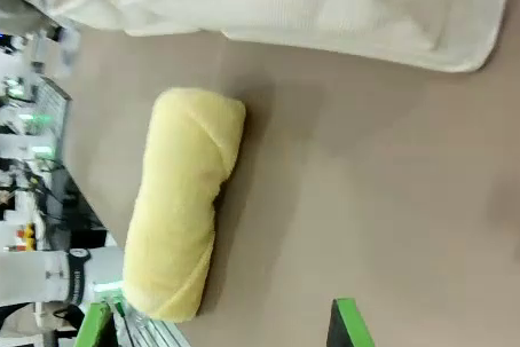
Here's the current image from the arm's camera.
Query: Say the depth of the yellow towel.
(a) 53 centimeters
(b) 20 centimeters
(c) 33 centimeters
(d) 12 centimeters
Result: c
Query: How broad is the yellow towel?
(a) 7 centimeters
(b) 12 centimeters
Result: a
